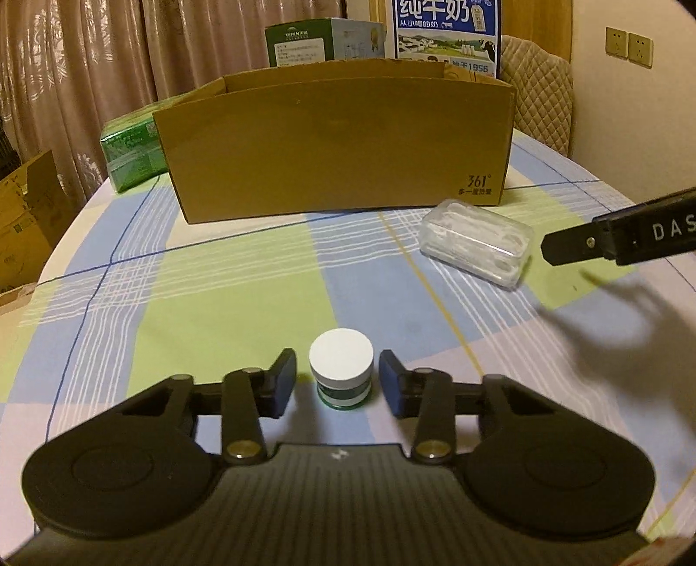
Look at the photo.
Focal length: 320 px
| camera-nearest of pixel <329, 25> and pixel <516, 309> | Pixel <516, 309> |
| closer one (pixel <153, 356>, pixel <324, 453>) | Pixel <324, 453> |
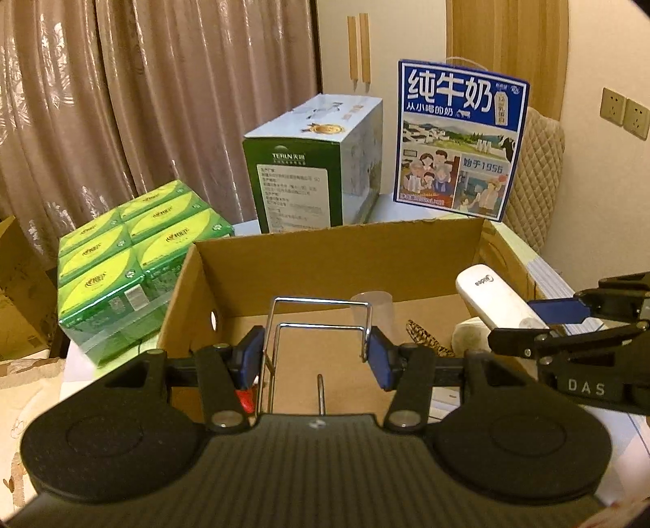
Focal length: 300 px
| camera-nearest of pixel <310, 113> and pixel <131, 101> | Pixel <310, 113> |
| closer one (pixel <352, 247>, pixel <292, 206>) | Pixel <352, 247> |
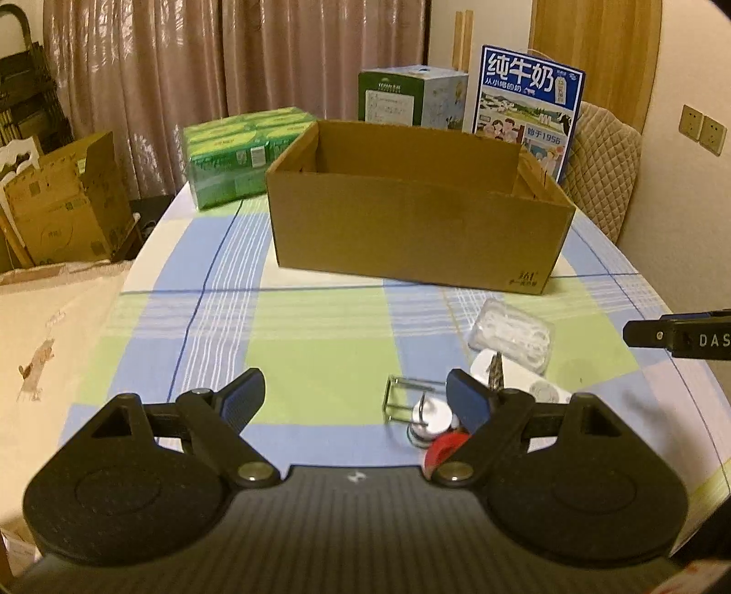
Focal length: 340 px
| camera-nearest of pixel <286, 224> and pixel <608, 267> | Pixel <286, 224> |
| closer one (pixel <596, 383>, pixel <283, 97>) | Pixel <596, 383> |
